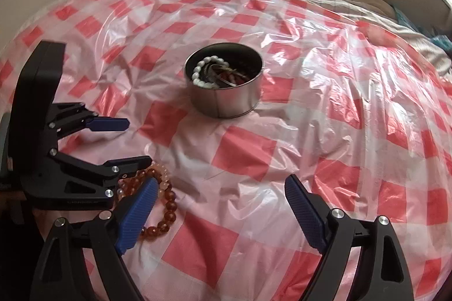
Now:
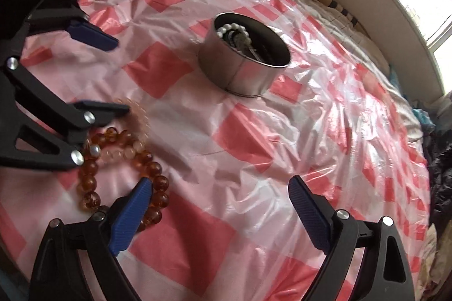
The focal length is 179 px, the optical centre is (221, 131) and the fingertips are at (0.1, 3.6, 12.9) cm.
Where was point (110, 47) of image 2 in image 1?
[121, 127]
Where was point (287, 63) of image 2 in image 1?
[259, 72]
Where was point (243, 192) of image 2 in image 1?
[242, 202]
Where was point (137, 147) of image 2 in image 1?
[162, 186]
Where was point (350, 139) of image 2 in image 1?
[362, 110]
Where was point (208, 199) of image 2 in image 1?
[214, 213]
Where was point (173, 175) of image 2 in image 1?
[187, 200]
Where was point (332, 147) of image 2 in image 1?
[341, 128]
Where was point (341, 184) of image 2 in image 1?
[359, 162]
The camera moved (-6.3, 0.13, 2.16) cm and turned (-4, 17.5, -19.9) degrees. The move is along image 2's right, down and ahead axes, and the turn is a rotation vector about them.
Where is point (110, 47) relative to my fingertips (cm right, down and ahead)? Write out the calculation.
Same point in image 1: (121, 127)
Lens distortion: too large to triangulate
Estimated depth ≈ 13.3 cm
Right of the camera ≈ -10.6 cm
Down from the camera ≈ -8.0 cm
From the fingertips = (right, down, depth) − fingertips = (-10.6, -8.0, 13.3) − (0.1, 3.6, 12.9) = (-10.7, -11.6, 0.4) cm
If I closed now, would that point be between the fingertips? no
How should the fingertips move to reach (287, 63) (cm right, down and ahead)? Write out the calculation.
Same point in image 1: (259, 72)
Lens distortion: too large to triangulate
Estimated depth ≈ 17.3 cm
Right of the camera ≈ 7.1 cm
Down from the camera ≈ -7.3 cm
From the fingertips = (right, down, depth) − fingertips = (7.1, -7.3, 17.3) − (0.1, 3.6, 12.9) = (7.0, -10.9, 4.4) cm
If I closed now, would that point be between the fingertips? no
